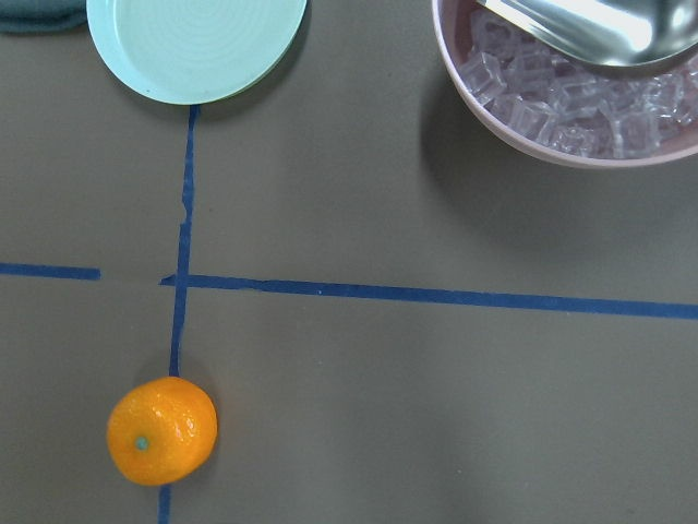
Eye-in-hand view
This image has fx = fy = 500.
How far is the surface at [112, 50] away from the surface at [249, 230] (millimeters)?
188

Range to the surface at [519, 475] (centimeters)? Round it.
36

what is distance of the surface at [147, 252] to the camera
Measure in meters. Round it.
0.41

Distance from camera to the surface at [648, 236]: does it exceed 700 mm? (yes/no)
No.

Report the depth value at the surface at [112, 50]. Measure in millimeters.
411

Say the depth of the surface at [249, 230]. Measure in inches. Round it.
16

